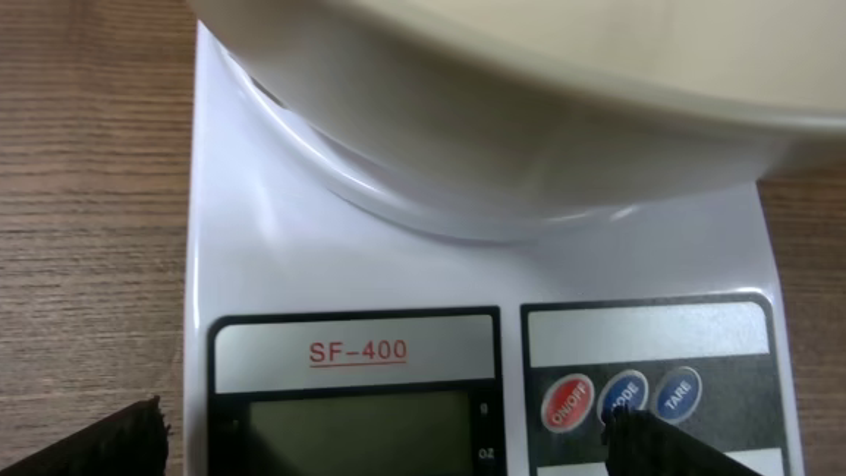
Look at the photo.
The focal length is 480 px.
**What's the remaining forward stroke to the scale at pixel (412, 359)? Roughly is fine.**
2 cm

